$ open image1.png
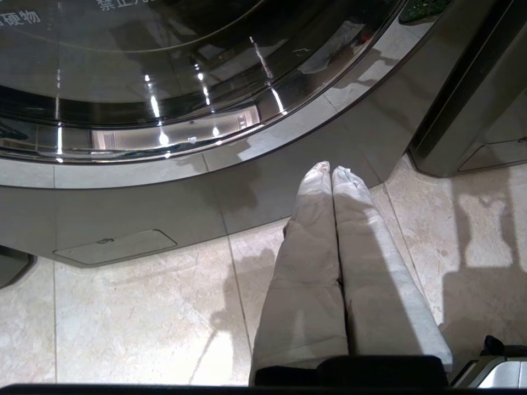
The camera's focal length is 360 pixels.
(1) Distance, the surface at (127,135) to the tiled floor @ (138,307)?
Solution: approx 17.0 in
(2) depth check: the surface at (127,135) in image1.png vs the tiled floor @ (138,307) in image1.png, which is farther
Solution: The tiled floor @ (138,307) in image1.png is farther.
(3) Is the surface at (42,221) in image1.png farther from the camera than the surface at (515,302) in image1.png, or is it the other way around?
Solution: The surface at (515,302) in image1.png, I'd say.
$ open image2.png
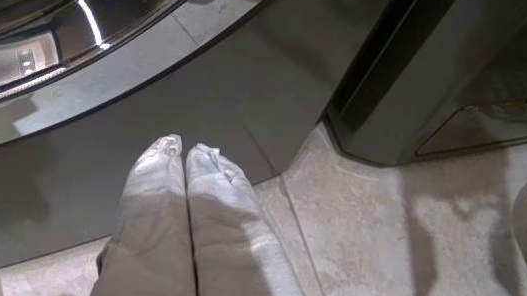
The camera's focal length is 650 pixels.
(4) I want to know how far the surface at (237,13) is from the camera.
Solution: I'd say 15.2 in.
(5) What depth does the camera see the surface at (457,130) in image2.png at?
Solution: About 28.6 in.
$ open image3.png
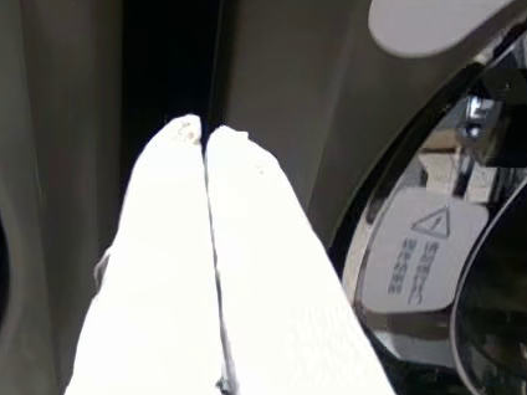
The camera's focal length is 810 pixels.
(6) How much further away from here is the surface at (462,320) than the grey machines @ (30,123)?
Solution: My estimate is 6.4 in.
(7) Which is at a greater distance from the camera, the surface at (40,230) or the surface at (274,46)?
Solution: The surface at (40,230) is the farther one.
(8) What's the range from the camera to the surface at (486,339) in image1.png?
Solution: 22.8 in, roughly.
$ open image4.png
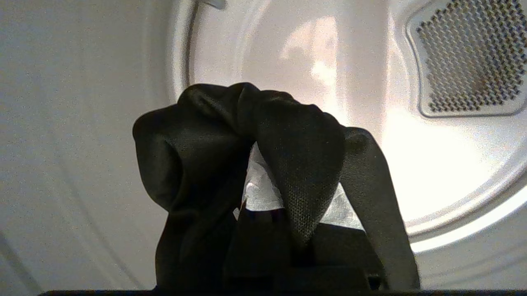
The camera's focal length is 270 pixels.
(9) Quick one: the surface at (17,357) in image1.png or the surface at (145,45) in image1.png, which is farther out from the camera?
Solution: The surface at (17,357) in image1.png, by depth.
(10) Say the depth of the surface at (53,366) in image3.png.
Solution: The camera is 20.9 in from the surface at (53,366) in image3.png.
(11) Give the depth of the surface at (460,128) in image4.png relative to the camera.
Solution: Maybe 15.1 in.
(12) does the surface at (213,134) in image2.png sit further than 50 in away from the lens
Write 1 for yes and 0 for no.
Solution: 0
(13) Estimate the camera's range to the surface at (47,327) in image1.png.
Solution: Looks like 26.9 in.
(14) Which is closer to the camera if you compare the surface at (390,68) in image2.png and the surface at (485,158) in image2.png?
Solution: The surface at (390,68) in image2.png is the nearer one.
